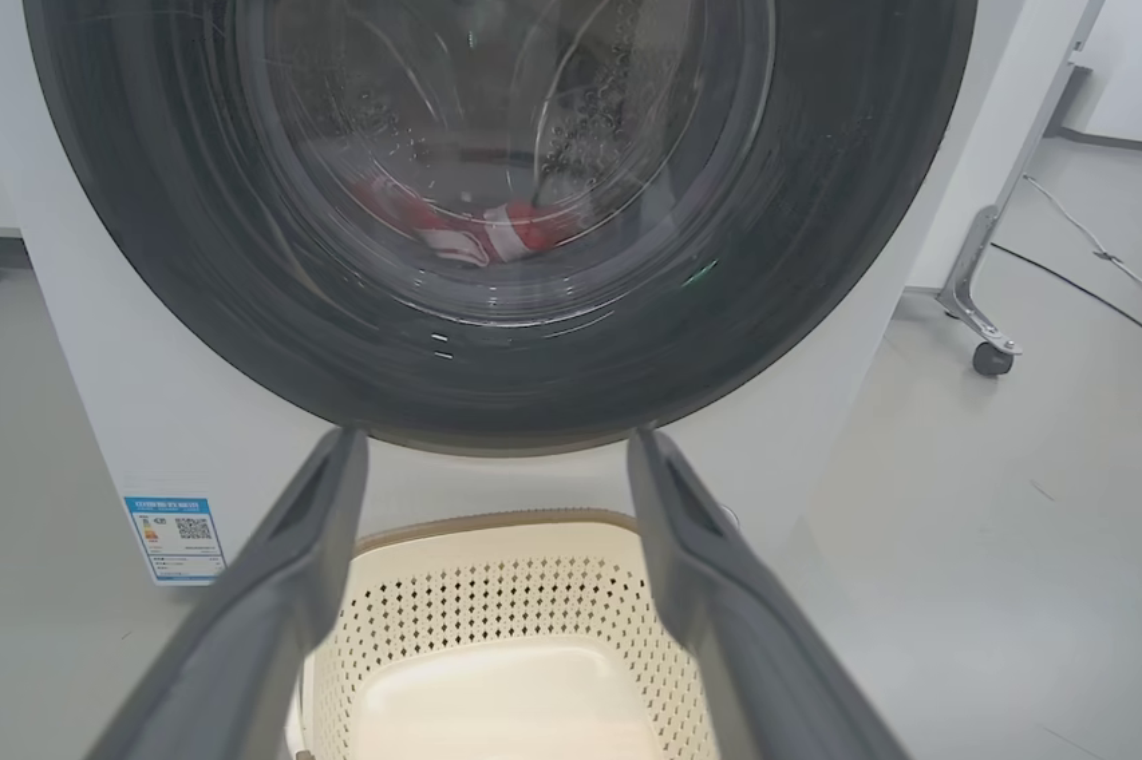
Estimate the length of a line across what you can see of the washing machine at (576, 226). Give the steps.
Actual size: about 55.0 cm
Opposite edges: (22, 226), (924, 226)
Size in the image = 924 - 22 = 902 px
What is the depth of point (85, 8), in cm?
28.3
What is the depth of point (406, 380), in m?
0.407
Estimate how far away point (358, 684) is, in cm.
50.5
